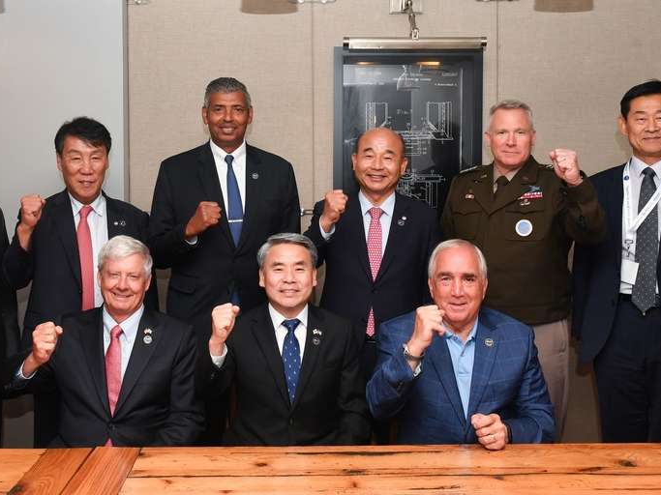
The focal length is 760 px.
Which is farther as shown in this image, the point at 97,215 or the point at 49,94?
the point at 49,94

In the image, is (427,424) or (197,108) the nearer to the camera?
(427,424)

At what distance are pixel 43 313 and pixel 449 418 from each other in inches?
69.3

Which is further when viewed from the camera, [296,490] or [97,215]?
[97,215]

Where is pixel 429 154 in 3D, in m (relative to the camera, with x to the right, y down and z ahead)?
(0.52, -0.50, 4.08)

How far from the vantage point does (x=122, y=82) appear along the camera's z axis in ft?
12.7

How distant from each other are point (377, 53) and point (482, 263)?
1.78 m

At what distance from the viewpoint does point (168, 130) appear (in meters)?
3.99

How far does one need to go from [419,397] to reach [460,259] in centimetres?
48

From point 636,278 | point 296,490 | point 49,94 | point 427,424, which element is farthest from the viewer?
point 49,94

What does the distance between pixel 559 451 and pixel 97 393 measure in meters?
1.48

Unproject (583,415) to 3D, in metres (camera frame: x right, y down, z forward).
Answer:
(1.36, 0.91, 4.16)

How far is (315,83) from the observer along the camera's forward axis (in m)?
4.05

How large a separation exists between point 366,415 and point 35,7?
8.91 ft

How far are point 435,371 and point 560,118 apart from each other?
214cm

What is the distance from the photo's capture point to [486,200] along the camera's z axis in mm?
3183

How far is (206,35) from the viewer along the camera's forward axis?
400 cm

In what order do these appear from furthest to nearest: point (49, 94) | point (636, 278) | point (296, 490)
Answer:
point (49, 94) → point (636, 278) → point (296, 490)

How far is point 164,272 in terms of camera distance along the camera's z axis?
4003 millimetres

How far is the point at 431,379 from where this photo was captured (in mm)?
2488

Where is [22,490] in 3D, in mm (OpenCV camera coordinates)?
(-702, 556, 1718)

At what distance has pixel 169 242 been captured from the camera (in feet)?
10.4

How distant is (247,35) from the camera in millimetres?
4022
